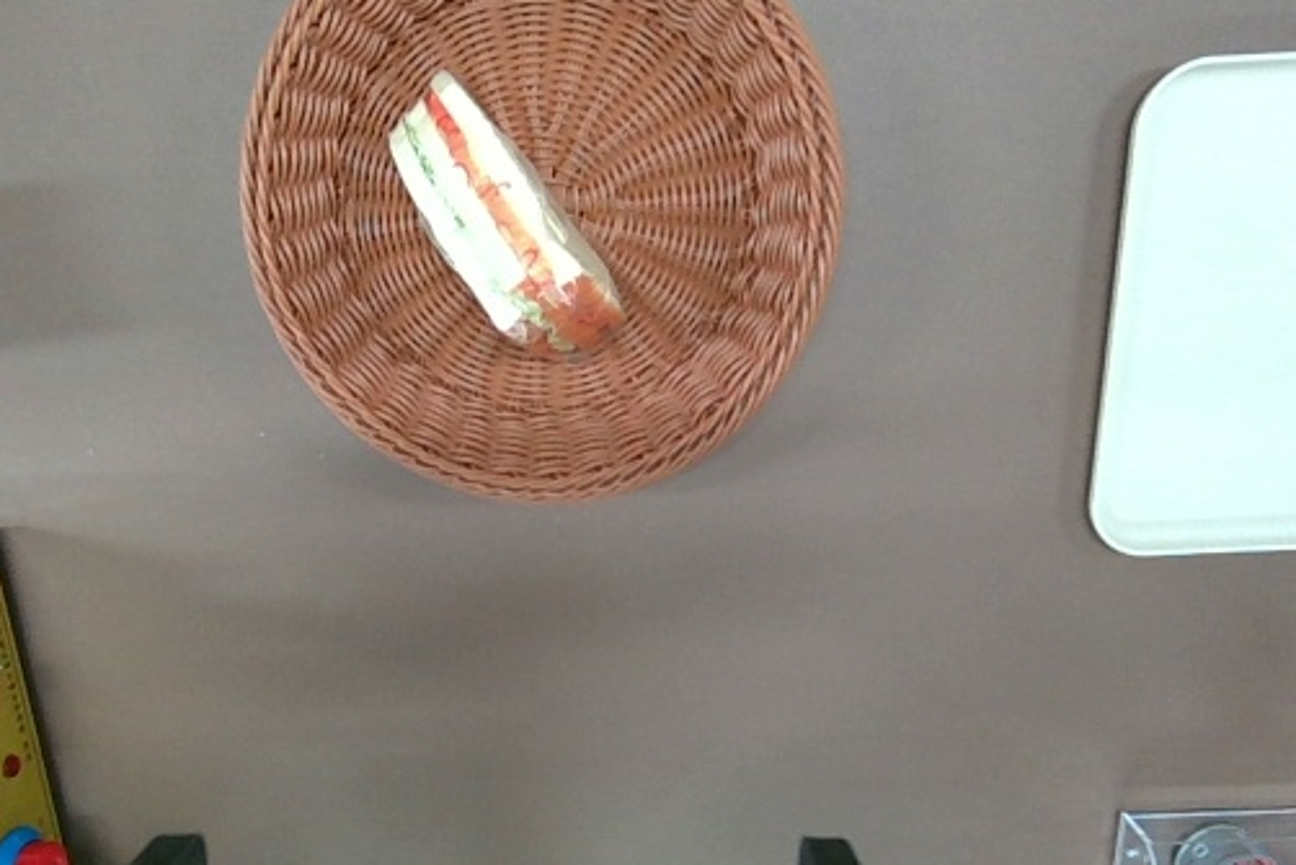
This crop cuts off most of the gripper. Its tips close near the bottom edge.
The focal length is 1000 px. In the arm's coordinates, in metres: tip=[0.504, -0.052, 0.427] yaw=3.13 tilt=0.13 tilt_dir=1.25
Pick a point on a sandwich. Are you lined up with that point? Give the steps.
Sandwich: pixel (507, 236)
Going straight down, the gripper lands at: (587, 415)
Error right in the picture ≈ -0.031 m
Error up in the picture ≈ 0.096 m
Picture right, in the arm's axes = (cos(yaw), sin(yaw)) = (cos(3.13), sin(3.13)) = (-1.000, 0.012)
Picture up, in the arm's axes = (-sin(yaw), cos(yaw)) = (-0.012, -1.000)
Move = error right × picture right + error up × picture up = -0.031 × (-1.000, 0.012) + 0.096 × (-0.012, -1.000) = (0.030, -0.096) m
New position = tip + move = (0.504, -0.052) + (0.030, -0.096) = (0.534, -0.148) m
Distance to move = √(0.030² + (-0.096)²) = 0.101 m
Lined up (within 0.02 m)? 0.101 ≥ 0.02, so no
